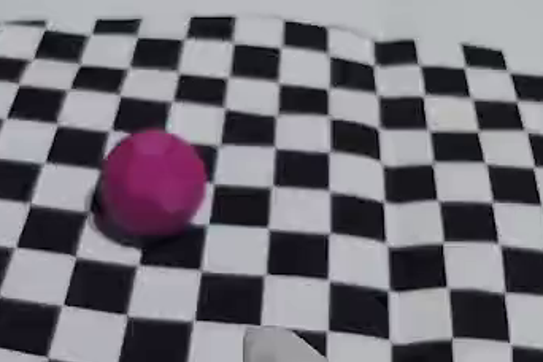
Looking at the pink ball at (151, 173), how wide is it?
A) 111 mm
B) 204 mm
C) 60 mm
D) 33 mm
D
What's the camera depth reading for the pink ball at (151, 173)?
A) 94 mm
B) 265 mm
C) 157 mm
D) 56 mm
B
